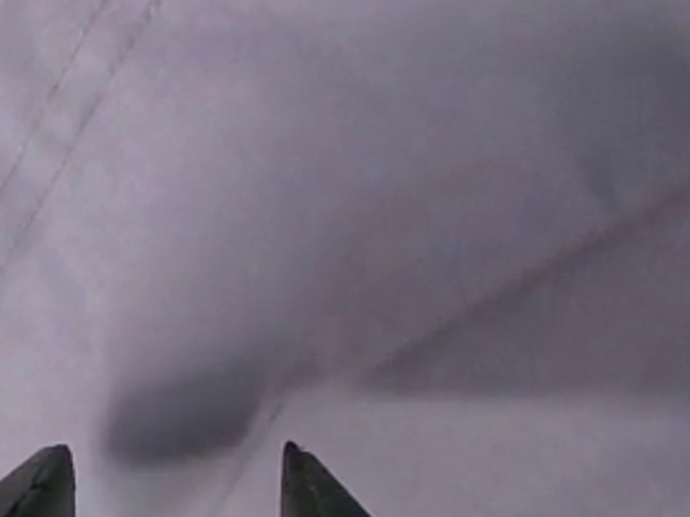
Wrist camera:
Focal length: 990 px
does the spot at (194, 470) sit closer to the lens than the spot at (681, 146) does
Return a boolean.
Answer: False
What depth would a depth sensor at the camera report for the spot at (365, 385) (cm)? Digits only.
Answer: 17.4
Measure the spot at (365, 385) to the spot at (194, 470), straight line. (Unit: cm) Digits only.
Answer: 3.8
Could you tell me how far apart the spot at (580, 455) and the spot at (658, 400) really are (cm)? Digits only.
Answer: 1.6
Along the viewing direction, how far away is the spot at (161, 252) (cm)? Digits only.
Answer: 16.8
